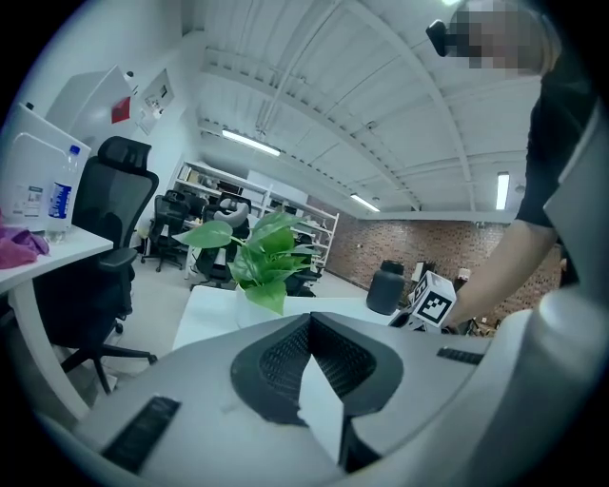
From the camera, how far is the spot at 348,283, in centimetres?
Approximately 469.8 centimetres
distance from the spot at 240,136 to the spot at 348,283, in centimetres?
Approximately 498.3 centimetres
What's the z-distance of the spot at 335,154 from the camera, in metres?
Approximately 2.813 metres
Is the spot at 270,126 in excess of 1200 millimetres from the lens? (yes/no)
Yes
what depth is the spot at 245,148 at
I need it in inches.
Approximately 125.5 inches
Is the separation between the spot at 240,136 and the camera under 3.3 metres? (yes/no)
Yes
